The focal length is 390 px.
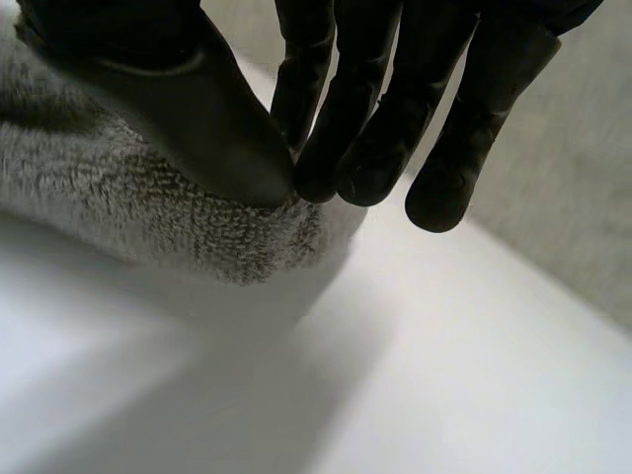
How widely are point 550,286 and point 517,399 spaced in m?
0.346

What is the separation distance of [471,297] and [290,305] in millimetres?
199

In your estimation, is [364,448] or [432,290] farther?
[432,290]

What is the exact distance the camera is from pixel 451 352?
25.5 cm

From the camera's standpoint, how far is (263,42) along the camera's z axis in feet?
2.483

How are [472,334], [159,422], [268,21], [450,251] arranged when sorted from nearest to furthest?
[159,422]
[472,334]
[450,251]
[268,21]

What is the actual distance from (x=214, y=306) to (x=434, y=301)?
0.586 feet

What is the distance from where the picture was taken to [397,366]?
0.719ft

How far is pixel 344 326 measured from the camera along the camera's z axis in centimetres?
22.8

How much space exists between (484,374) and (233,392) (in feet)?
0.566

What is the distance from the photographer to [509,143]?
583mm

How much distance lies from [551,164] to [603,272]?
0.565 ft

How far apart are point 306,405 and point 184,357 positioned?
0.058m

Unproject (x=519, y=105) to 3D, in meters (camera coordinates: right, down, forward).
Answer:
(0.304, -0.188, 0.565)

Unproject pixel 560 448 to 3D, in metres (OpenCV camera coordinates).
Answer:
(0.149, 0.130, 0.232)

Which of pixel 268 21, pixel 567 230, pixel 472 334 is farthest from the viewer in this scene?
pixel 268 21

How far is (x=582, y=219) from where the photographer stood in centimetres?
55.6

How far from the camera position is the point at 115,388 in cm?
14.1

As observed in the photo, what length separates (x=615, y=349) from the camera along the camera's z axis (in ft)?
1.468

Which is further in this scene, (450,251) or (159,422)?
(450,251)

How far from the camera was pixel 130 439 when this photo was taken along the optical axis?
0.128m

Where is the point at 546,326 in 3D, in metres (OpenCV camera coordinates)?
(0.236, 0.093, 0.389)

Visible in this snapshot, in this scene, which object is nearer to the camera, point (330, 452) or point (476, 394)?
point (330, 452)
